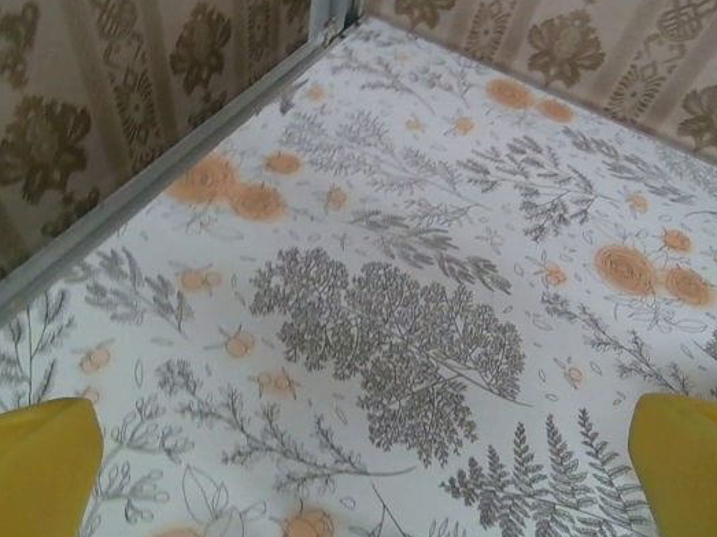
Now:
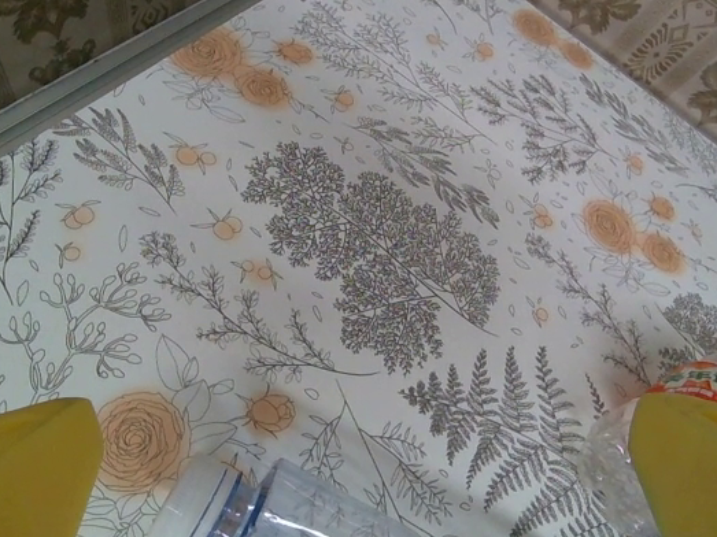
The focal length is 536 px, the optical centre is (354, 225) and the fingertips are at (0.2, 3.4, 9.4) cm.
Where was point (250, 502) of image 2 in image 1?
out of view
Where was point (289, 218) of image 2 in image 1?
[299, 323]
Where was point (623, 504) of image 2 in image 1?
out of view
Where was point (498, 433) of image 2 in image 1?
[555, 514]
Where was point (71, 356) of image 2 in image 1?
[98, 505]
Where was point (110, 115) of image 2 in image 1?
[116, 255]
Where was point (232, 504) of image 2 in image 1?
out of view
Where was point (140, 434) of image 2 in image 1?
out of view
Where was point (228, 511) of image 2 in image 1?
out of view
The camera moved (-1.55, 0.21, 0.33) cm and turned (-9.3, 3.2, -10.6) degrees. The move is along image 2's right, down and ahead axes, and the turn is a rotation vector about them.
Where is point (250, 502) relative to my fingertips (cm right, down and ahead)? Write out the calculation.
Match in image 1: out of view, so can't triangulate
Depth by eye ≈ 18.9 cm
Right of the camera = (x − centre x) × depth ÷ focal length = (250 − 354) × 18.9 ÷ 536 = -3.7 cm
Down from the camera = (y − centre y) × depth ÷ focal length = (502 − 225) × 18.9 ÷ 536 = 9.8 cm
From the fingertips = (right, down, depth) − fingertips = (-3.7, 9.8, 18.9) − (0.2, 3.4, 9.4) = (-3.9, 6.4, 9.5) cm
Between the fingers? no
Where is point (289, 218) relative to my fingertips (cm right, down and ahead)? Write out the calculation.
Match in image 1: (299, 323)
Lens distortion: small
Without the rotation = (299, 323) rotated by (9.3, -3.2, 10.6) degrees = (261, 221)
Disparity in x = 261 − 289 = -28 px
Pixels from centre = 261 − 354 = -93 px
Depth = (focal length × move right − pixels from centre × move ahead) ÷ disparity = (536 × (-1.55) − (-93) × 0.33) ÷ (-28) = (-830.8 − (-30.69)) ÷ (-28) = -800.11 ÷ (-28) = 28.6 cm
Right of the camera = (x − centre x) × depth ÷ focal length = (289 − 354) × 28.6 ÷ 536 = -3.5 cm
Down from the camera = (y − centre y) × depth ÷ focal length = (218 − 225) × 28.6 ÷ 536 = -0.4 cm
From the fingertips = (right, down, depth) − fingertips = (-3.5, -0.4, 28.6) − (0.2, 3.4, 9.4) = (-3.7, -3.8, 19.2) cm
Between the fingers? no
